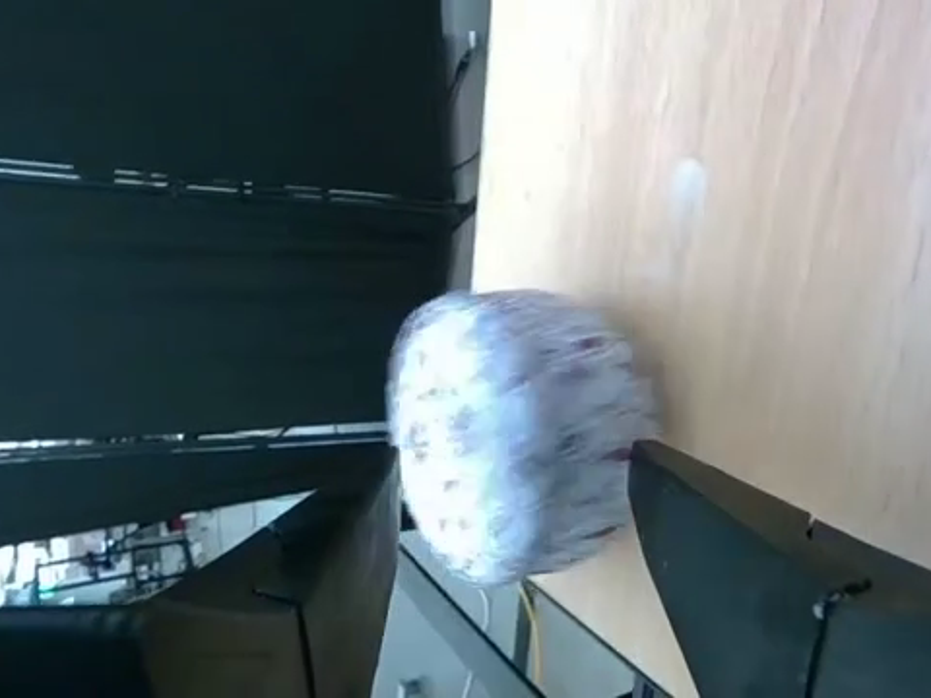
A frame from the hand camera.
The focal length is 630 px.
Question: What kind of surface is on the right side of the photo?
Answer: A light wood-grain surface

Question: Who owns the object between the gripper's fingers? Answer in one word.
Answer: Unknown

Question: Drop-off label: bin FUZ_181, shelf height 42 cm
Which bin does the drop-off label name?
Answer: The label names bin FUZ_181.

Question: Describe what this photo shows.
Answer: A blurry, whitish object with darker specks is between two dark gripper fingers, next to a light wood-grain surface. Large black curtains or panels fill much of the left side. Past a gap at the lower left there is a bright, cluttered area.

